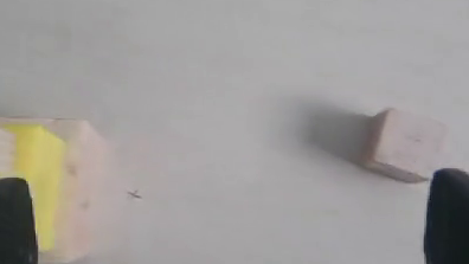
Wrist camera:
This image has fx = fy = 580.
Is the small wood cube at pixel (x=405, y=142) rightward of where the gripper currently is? Yep
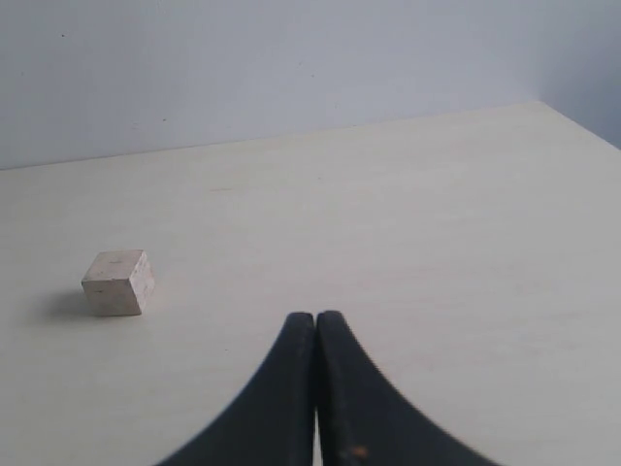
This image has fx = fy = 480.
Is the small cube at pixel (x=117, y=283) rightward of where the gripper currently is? Nope
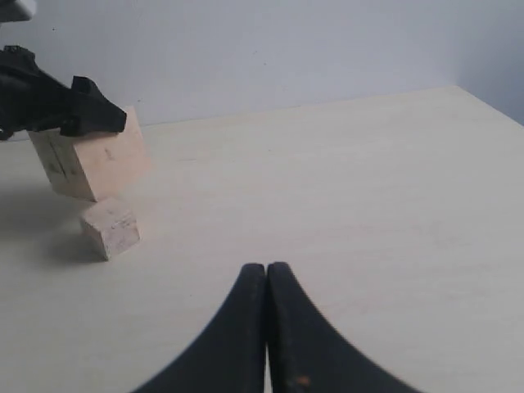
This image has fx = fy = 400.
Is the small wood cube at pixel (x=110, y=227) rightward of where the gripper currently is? Nope
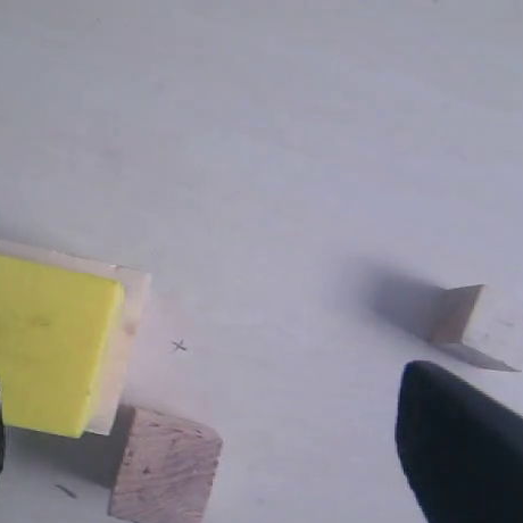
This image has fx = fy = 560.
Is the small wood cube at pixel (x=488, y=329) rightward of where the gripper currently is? Yep
